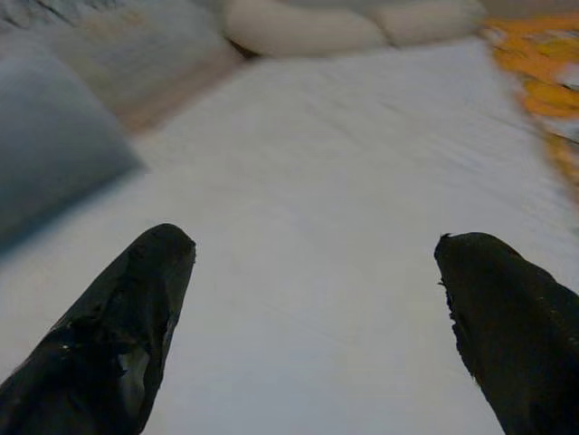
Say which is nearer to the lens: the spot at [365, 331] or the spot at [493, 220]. The spot at [365, 331] is nearer the lens.
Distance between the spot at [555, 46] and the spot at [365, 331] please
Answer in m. 0.833 m
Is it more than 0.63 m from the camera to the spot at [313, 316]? Nope.
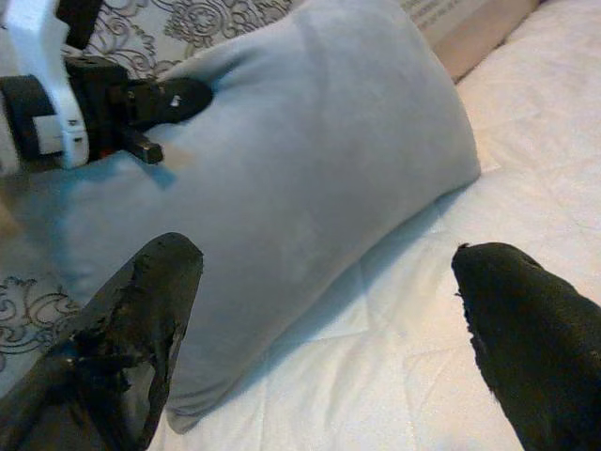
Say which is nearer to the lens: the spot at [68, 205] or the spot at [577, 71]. The spot at [68, 205] is nearer the lens.
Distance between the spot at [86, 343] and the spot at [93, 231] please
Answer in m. 0.220 m
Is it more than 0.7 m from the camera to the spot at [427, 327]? Nope.
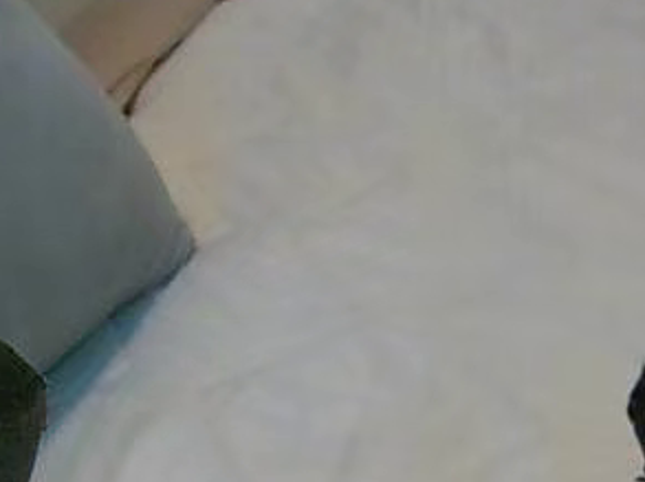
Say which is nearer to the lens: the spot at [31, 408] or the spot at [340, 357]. The spot at [31, 408] is nearer the lens.
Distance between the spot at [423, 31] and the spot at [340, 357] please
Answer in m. 0.363 m
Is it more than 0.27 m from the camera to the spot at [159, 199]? Yep.
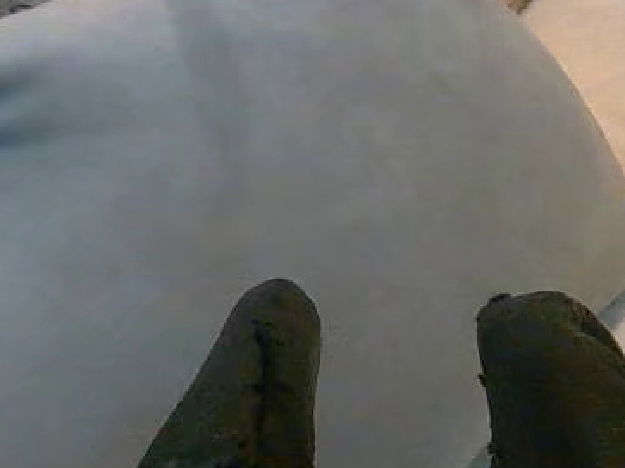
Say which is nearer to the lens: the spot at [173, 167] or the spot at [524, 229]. The spot at [173, 167] is nearer the lens.
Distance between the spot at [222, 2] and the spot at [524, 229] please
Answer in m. 0.141 m
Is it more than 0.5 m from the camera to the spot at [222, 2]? Nope.
